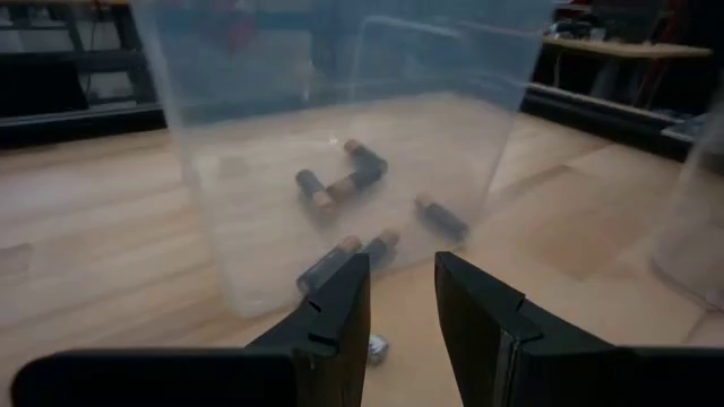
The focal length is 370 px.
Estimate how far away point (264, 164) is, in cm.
12.8
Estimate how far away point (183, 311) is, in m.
0.17
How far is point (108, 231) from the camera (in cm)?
21.5
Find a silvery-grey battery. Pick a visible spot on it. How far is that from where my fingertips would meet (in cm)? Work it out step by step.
Where the fingertips would meet: at (398, 270), depth ≈ 11.0 cm
Silvery-grey battery: at (378, 346), depth ≈ 15.3 cm
Forward = object depth - fingertip depth = 15.3 - 11.0 = 4.3 cm
Right of the fingertips ≈ -0.4 cm
Down from the fingertips ≈ 4.0 cm
Distance = sqrt(forward^2 + right^2 + down^2) = sqrt(4.3^2 + (-0.4)^2 + 4.0^2) = 5.9 cm
